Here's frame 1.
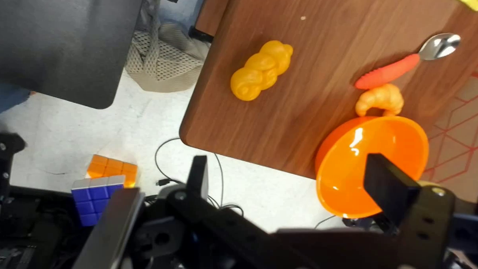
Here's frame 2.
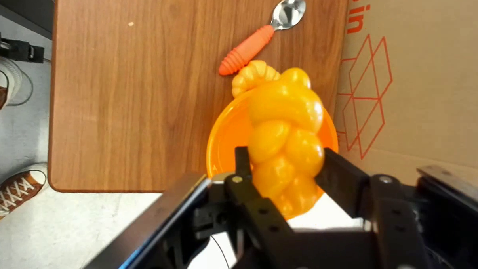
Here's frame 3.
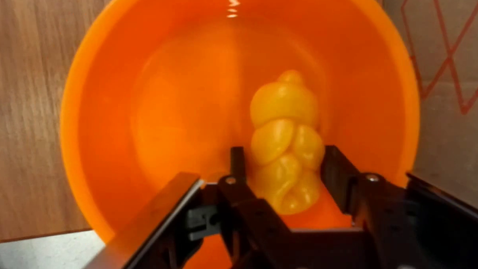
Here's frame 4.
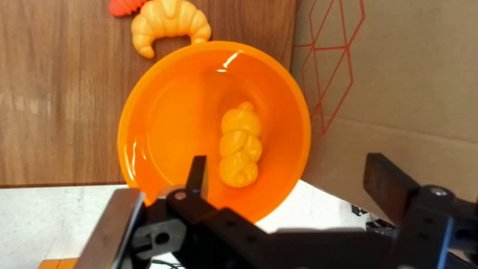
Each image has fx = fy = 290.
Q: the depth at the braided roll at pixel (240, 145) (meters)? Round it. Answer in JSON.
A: {"estimate_m": 0.26}
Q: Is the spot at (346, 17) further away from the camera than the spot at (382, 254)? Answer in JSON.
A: {"estimate": true}
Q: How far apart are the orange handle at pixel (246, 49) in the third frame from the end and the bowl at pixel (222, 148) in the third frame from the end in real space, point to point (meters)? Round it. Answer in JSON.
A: {"estimate_m": 0.12}
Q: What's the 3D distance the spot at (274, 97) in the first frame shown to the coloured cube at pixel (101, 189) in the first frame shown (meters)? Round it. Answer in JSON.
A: {"estimate_m": 0.94}
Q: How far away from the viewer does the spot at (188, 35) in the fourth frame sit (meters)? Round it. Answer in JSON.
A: {"estimate_m": 0.25}
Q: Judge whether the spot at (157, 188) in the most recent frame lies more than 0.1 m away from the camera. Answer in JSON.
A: {"estimate": true}
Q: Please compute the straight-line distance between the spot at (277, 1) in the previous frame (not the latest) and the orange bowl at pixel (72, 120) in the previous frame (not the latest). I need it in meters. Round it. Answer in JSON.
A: {"estimate_m": 0.11}
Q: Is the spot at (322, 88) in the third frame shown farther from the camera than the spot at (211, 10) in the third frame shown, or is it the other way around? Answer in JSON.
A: {"estimate": "spot at (322, 88) in the third frame shown"}
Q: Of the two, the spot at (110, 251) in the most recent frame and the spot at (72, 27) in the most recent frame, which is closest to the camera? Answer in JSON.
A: {"estimate": "spot at (110, 251) in the most recent frame"}
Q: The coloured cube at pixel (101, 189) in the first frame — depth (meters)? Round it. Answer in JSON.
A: {"estimate_m": 1.07}
